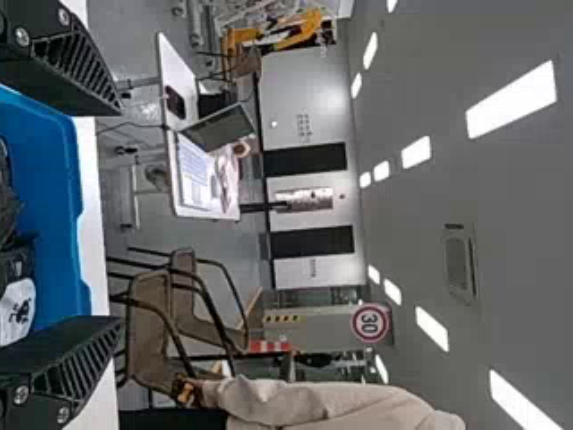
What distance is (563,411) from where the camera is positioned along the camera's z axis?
2.77 metres

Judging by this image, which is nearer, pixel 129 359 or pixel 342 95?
pixel 129 359

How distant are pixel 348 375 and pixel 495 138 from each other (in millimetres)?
6895

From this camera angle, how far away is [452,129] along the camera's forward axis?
13.659ft

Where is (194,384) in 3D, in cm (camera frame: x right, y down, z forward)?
(-25.8, 47.1, 106.5)

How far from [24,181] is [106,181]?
1.88m

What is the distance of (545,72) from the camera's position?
2.53m

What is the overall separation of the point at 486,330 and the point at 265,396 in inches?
137.72

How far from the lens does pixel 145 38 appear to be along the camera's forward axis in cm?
296.4

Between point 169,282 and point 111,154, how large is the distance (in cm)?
98.4

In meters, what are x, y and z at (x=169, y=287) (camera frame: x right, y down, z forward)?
(-0.552, 0.340, 1.792)

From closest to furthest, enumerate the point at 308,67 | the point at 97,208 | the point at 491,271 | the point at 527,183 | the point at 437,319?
the point at 97,208 < the point at 527,183 < the point at 491,271 < the point at 437,319 < the point at 308,67

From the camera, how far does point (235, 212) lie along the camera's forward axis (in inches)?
85.26

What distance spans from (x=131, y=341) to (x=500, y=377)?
3.41 metres

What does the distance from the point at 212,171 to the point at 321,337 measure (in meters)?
6.98

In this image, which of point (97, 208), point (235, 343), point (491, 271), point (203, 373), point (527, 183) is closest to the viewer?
point (97, 208)

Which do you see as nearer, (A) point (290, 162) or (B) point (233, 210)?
(B) point (233, 210)

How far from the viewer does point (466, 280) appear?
4.10 meters

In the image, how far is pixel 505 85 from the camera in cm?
309.8

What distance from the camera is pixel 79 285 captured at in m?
0.44

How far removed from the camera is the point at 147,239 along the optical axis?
8.907 ft

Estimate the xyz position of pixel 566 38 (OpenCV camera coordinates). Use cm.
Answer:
(165.1, -104.5, 238.7)

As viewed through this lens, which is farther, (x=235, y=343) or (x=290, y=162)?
(x=290, y=162)
